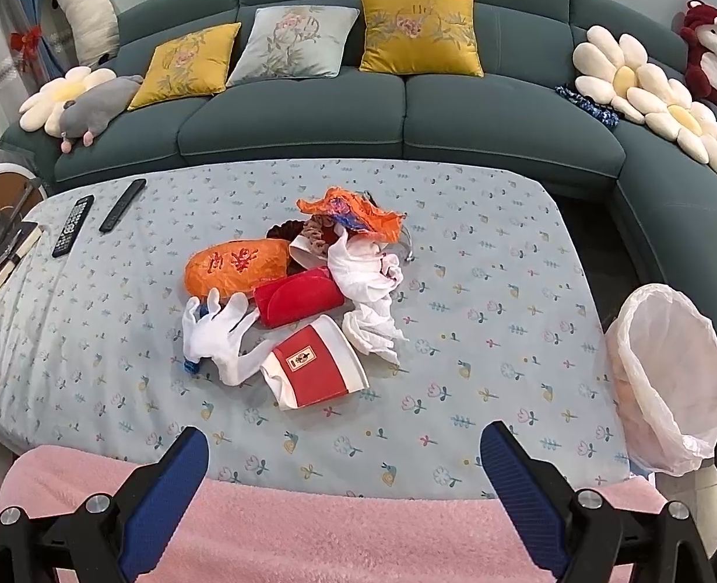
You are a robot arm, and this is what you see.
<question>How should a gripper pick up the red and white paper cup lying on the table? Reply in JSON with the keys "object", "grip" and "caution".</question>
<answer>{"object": "red and white paper cup", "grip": "close gently around the sides of the cup", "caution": "use light force so the paper does not crumple"}</answer>
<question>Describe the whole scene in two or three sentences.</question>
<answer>A table covered with a pale blue patterned cloth stands in front of a curved dark green sofa with cushions and flower-shaped pillows. A pile of mixed items, including a paper cup, a white glove and orange packaging, lies on the table, with two remote controls off to the left. Two gripper arms reach in at the bottom, and a bin with a white liner stands on the right.</answer>
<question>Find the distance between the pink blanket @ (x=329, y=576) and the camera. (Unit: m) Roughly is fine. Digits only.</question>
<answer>0.22</answer>
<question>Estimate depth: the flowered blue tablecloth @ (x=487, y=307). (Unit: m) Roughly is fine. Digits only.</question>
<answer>0.41</answer>
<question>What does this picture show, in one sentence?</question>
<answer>It shows a robot's two grippers facing a cloth-covered table with a small heap of cluttered items on it, in a living room with a green sofa.</answer>
